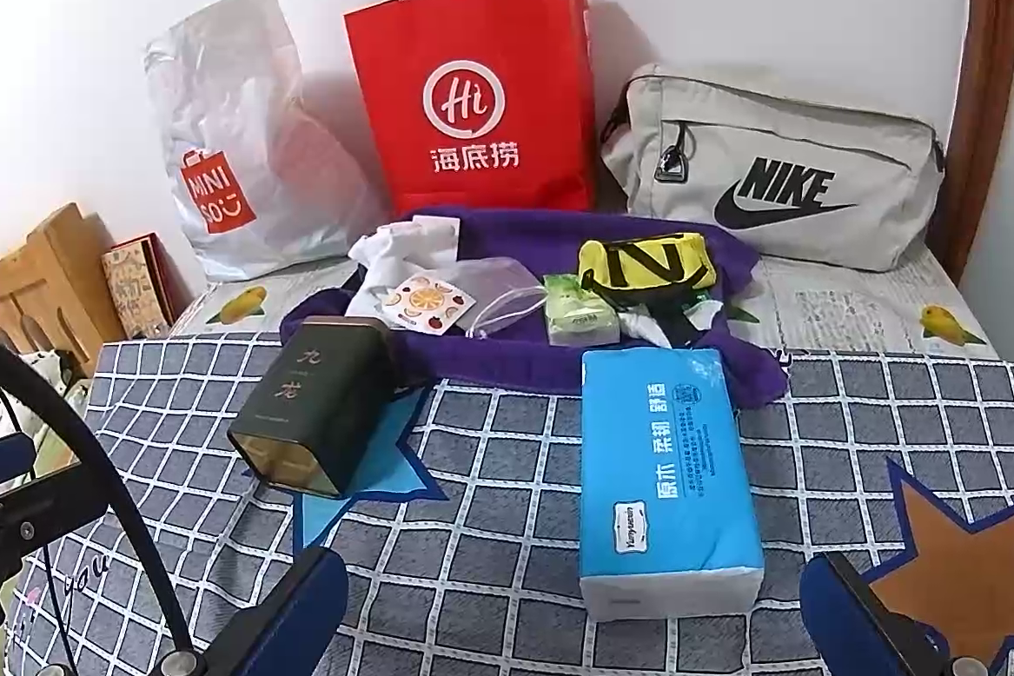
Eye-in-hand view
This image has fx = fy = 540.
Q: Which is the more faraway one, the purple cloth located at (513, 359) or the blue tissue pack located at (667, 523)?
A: The purple cloth.
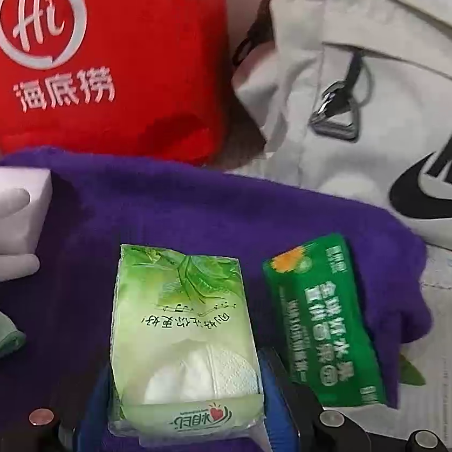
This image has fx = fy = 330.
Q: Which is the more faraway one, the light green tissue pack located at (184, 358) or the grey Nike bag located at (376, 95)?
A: The grey Nike bag.
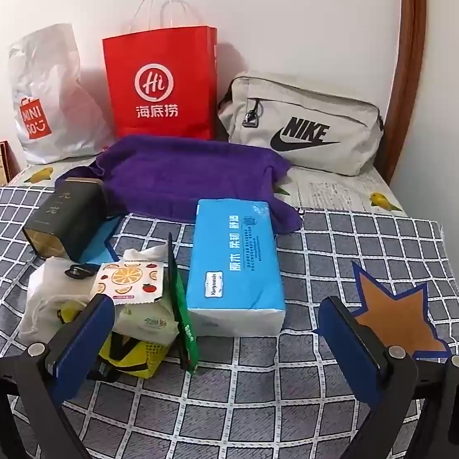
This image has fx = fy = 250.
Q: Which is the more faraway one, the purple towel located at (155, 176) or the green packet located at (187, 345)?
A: The purple towel.
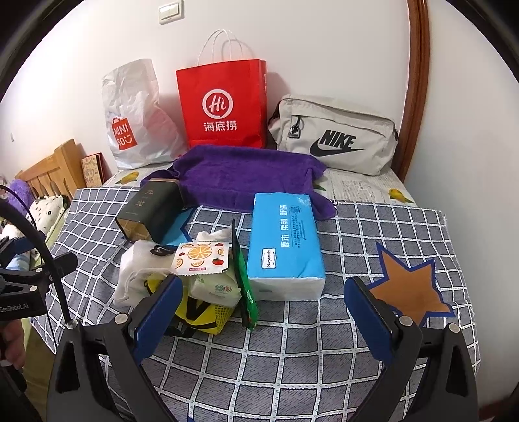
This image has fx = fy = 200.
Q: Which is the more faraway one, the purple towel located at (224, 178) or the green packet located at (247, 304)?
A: The purple towel.
